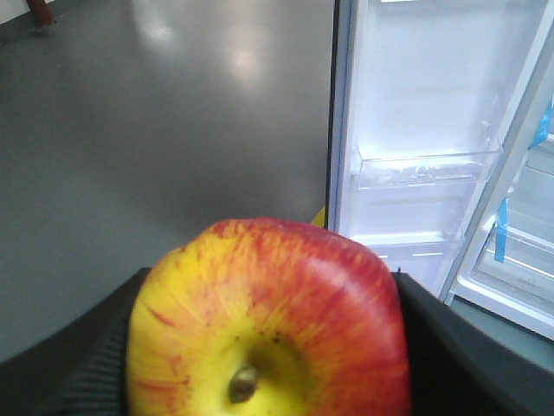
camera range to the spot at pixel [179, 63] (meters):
2.7
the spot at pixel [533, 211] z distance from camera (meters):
1.5
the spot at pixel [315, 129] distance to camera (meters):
2.1
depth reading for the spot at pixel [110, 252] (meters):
1.7
